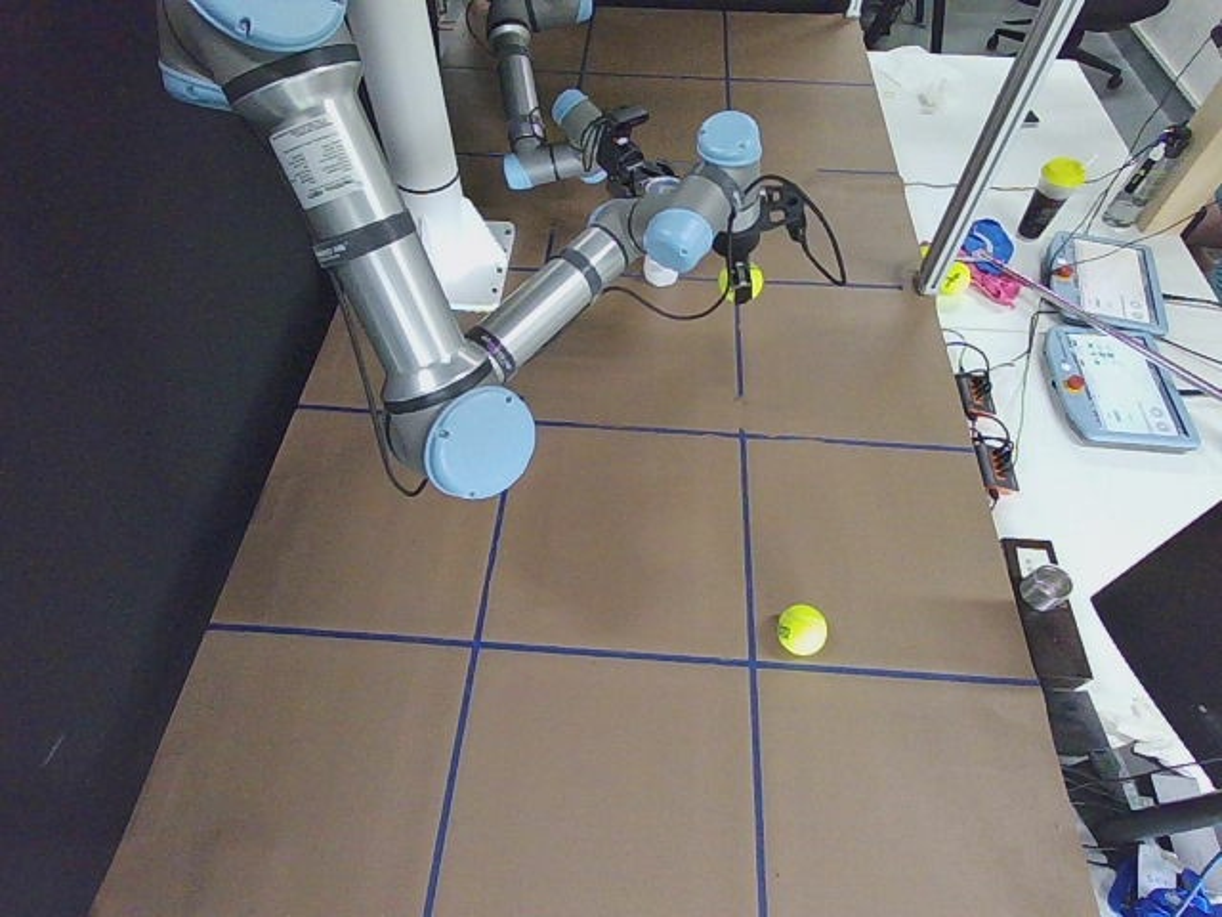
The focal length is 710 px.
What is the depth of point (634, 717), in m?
0.966
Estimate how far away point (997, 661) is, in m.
1.010
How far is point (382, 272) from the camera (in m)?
0.640
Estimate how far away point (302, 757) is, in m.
0.936
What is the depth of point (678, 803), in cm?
90.5
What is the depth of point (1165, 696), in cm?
90.8
